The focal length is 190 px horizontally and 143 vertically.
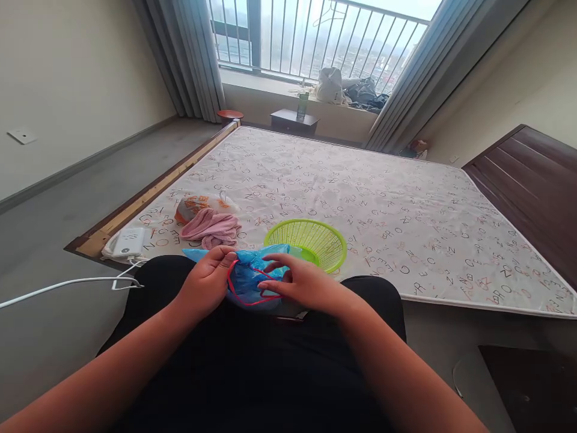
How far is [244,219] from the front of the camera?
2.881 feet

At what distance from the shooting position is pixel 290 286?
281mm

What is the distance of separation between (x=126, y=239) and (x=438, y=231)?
1.46 m

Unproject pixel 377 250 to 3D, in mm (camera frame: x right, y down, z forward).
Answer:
(409, 210, 823)

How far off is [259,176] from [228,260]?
93.1 centimetres

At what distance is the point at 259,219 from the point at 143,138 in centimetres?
179.8

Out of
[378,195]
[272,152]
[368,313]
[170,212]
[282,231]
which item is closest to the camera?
[368,313]

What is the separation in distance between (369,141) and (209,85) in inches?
72.67

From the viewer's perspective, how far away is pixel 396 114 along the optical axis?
72.62 inches

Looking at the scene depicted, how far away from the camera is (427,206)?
1.13m

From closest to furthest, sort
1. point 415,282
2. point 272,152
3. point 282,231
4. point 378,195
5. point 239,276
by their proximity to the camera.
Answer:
point 239,276 < point 282,231 < point 415,282 < point 378,195 < point 272,152

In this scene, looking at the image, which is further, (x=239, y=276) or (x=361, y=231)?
(x=361, y=231)

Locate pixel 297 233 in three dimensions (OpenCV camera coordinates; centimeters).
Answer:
(3.5, 8.6, 70.8)

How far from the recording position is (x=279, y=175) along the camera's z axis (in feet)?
3.78

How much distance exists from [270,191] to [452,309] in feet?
4.23

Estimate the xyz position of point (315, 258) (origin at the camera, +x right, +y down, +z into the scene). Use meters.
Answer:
(0.113, 0.232, 0.770)

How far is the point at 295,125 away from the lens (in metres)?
1.84

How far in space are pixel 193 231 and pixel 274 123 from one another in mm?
1636

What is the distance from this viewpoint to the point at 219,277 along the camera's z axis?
0.888 ft

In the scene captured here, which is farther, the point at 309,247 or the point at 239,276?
the point at 309,247

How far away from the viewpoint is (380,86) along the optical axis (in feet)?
7.03

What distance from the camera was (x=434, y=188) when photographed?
1.30 metres

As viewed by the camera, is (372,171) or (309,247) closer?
(309,247)
